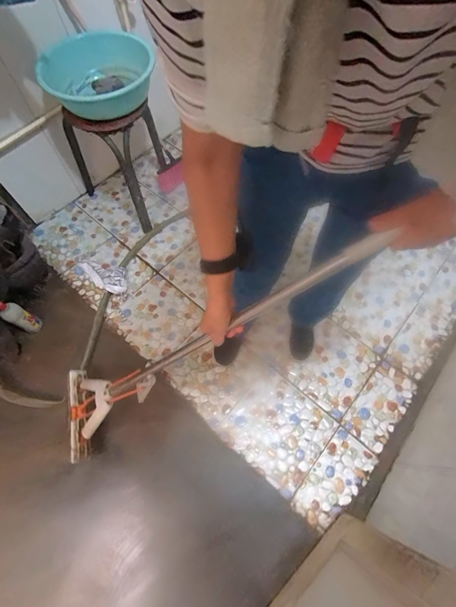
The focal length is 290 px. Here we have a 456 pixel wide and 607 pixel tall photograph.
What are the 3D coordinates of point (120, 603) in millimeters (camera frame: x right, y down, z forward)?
(-279, 781, 762)

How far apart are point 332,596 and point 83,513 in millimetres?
690

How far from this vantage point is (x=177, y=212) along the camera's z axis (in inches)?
54.98

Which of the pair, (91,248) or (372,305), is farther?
(91,248)

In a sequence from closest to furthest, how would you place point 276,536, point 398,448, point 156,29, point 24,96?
point 156,29, point 276,536, point 398,448, point 24,96

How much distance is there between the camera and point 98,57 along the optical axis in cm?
104.4

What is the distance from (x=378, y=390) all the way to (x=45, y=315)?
1250 mm

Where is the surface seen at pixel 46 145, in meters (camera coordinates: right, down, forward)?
(-0.759, -0.664, 1.229)

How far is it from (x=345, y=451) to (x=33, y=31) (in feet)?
5.325

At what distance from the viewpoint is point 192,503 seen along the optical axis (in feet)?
2.817

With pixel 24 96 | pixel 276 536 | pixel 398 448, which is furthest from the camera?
pixel 24 96

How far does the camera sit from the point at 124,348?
111.0 cm

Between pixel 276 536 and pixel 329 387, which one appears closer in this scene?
pixel 276 536

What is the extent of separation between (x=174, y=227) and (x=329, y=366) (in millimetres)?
894

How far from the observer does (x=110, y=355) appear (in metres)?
1.089

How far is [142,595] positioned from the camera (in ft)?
2.520

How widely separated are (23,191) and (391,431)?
1688 millimetres

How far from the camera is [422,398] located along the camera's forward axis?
0.991 m

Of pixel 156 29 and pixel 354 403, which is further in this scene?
pixel 354 403

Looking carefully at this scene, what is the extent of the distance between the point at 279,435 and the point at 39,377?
86.6cm

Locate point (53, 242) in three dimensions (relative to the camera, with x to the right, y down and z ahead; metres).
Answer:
(-0.769, -0.272, 1.295)

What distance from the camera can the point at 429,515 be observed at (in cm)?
79.5

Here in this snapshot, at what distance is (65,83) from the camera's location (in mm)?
1015
